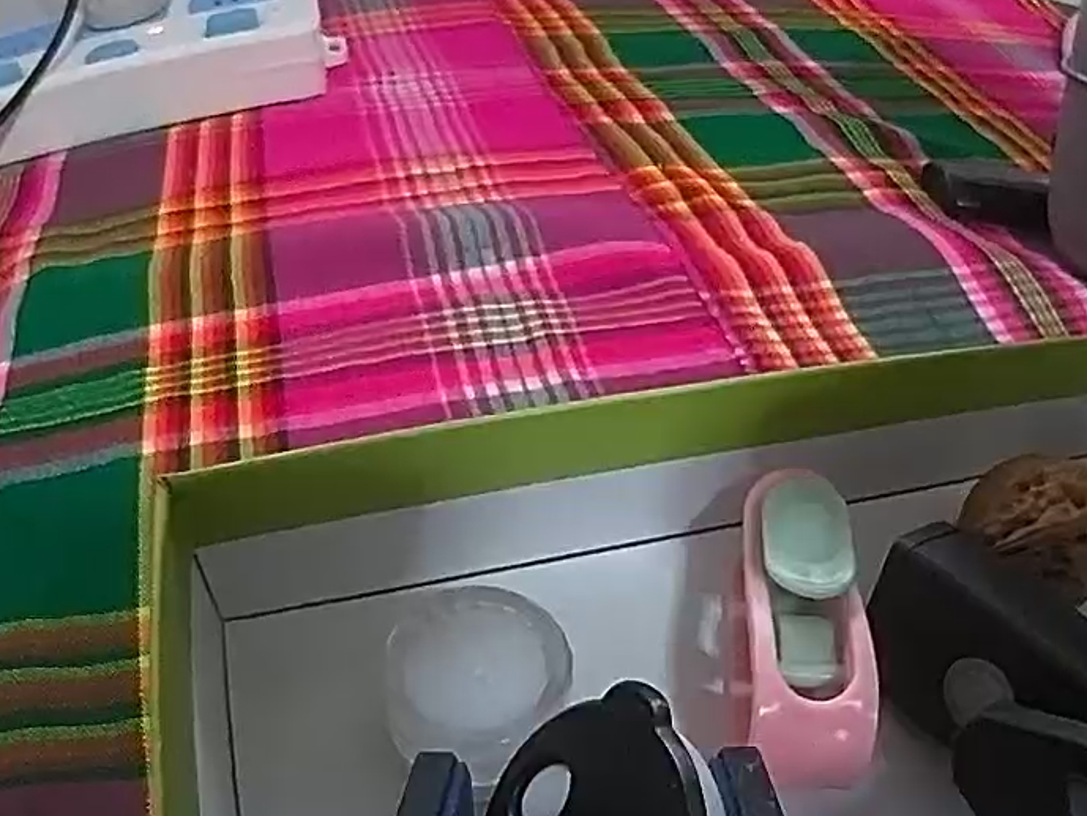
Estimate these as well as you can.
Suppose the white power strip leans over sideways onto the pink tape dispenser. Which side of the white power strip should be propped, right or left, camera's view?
Right.
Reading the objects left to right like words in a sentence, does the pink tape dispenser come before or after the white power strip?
After.
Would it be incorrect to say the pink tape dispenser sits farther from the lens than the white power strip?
Yes.
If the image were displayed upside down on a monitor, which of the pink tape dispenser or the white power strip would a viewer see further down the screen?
The white power strip.
